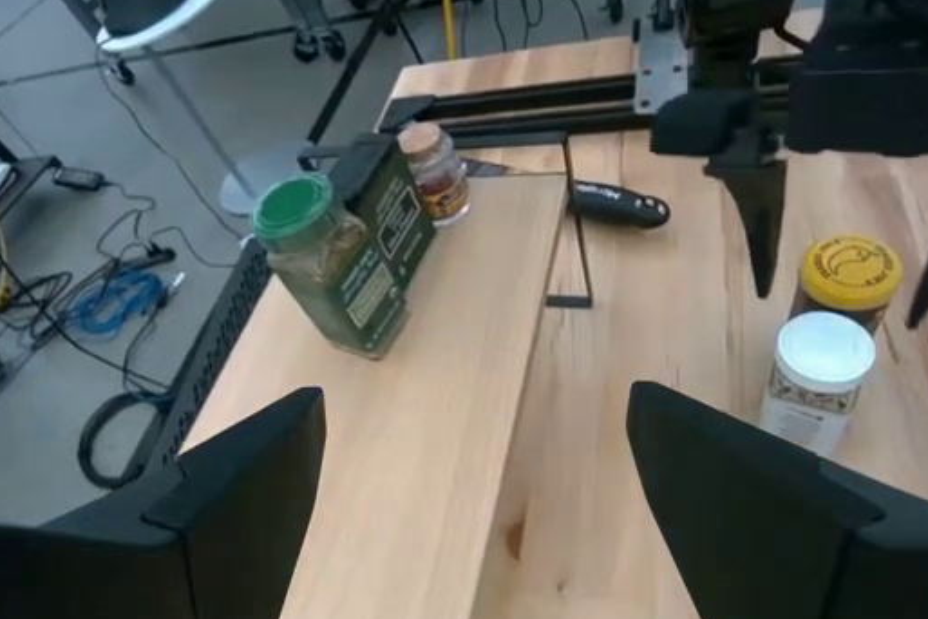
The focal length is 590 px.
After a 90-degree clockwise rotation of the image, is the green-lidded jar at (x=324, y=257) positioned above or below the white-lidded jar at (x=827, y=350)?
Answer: Above
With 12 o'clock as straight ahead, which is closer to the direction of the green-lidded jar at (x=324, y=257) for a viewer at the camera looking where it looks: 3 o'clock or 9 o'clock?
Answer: 9 o'clock
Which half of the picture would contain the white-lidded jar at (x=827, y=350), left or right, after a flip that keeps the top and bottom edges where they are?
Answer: Left
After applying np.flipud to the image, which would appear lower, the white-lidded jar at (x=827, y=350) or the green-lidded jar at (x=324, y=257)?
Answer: The green-lidded jar
